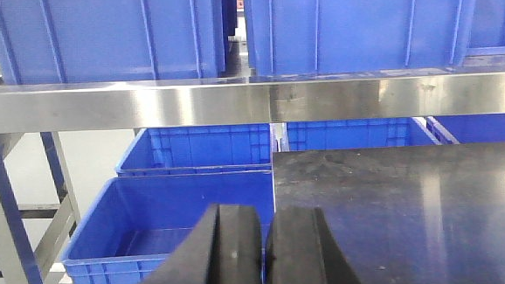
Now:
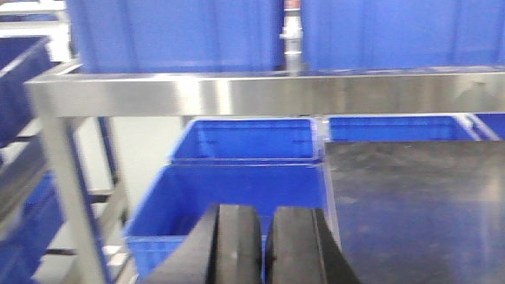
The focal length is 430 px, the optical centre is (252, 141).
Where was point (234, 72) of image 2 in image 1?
[176, 79]
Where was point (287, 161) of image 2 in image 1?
[243, 168]
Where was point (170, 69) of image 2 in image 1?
[104, 78]
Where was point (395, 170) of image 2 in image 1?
[347, 181]
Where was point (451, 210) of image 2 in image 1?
[404, 224]
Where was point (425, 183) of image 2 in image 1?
[377, 195]
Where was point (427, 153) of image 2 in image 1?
[380, 161]
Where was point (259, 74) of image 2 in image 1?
[203, 82]
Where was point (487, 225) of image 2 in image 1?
[442, 241]
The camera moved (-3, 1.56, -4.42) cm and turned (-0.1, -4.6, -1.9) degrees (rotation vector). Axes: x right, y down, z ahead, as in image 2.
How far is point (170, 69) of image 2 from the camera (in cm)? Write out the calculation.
Same point in image 1: (104, 78)
Lens distortion: small
Without the rotation = (104, 78) rotated by (0.1, 4.6, 1.9) degrees = (144, 75)
Parallax in x = 144 - 170 = -26 px
Pixels from centre = 144 - 252 = -108 px
Depth = (focal length × move right - pixels from centre × move ahead) / parallax = (430 × (-3) - (-108) × (-4.42)) / (-26) = (-1290 - 477.36) / (-26) = -1767.36 / (-26) = 68.0 cm
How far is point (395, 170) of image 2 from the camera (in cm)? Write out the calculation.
Same point in image 1: (347, 181)
Lens distortion: small
Without the rotation = (347, 181) rotated by (0.1, 4.6, 1.9) degrees = (383, 185)
Parallax in y = 185 - 170 = 15 px
Pixels from centre = 185 - 141 = 44 px
Depth = (focal length × move down - pixels from centre × move ahead) / parallax = (430 × 1.56 - 44 × (-4.42)) / 15 = (670.8 - (-194.48)) / 15 = 865.28 / 15 = 57.7 cm
